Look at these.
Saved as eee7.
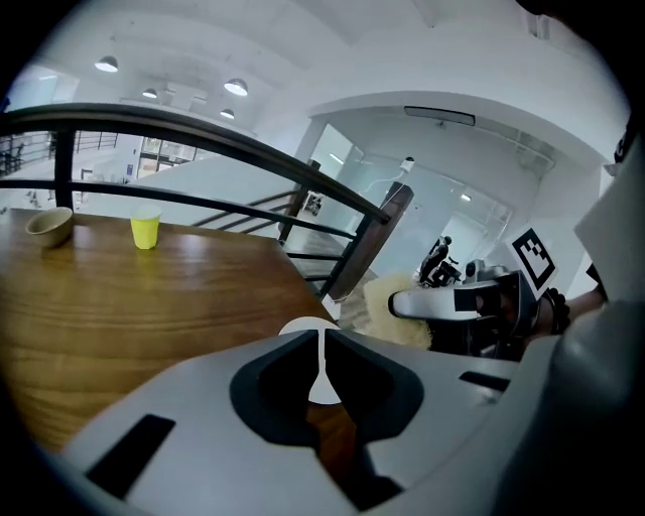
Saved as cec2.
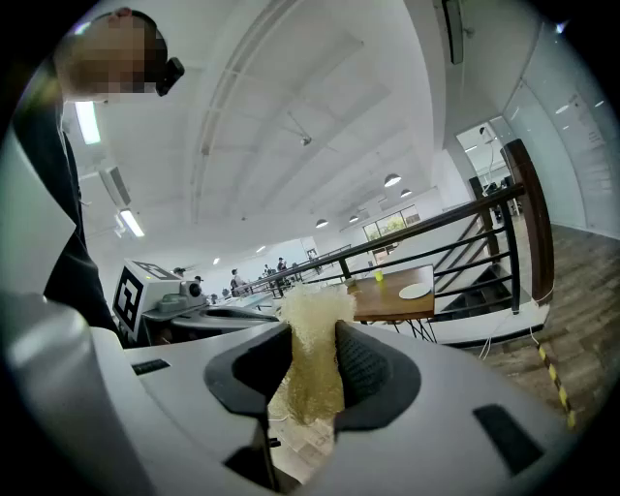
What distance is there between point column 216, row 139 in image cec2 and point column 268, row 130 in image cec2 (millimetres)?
Looks like 1041 mm.
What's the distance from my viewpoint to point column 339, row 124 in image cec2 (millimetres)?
Close to 2775 mm.
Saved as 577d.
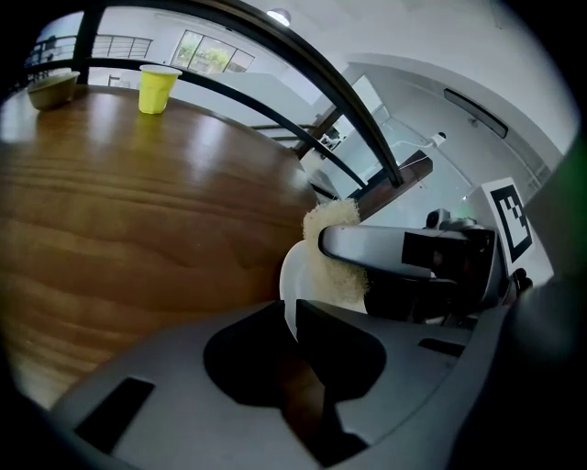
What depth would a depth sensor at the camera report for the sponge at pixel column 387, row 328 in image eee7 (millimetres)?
Looks like 144 mm.
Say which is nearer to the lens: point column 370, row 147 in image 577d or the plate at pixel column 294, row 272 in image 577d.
The plate at pixel column 294, row 272 in image 577d, I think.
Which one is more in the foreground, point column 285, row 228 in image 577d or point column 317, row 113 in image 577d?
Point column 285, row 228 in image 577d is in front.
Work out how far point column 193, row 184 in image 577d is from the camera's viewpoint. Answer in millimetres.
That's 132 mm.
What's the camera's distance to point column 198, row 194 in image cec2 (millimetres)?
I'd say 2895 mm.
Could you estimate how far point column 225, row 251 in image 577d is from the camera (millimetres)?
121 mm or so.
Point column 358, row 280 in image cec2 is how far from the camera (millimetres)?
I'd say 1240 mm.
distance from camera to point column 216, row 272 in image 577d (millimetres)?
The camera is 107 mm from point column 216, row 272 in image 577d.
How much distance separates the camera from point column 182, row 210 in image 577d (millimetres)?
Its depth is about 111 mm.
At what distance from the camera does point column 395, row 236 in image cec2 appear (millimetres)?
Approximately 1066 mm.
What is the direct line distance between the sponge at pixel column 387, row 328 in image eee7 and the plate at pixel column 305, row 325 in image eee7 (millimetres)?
Somewhere around 171 mm.
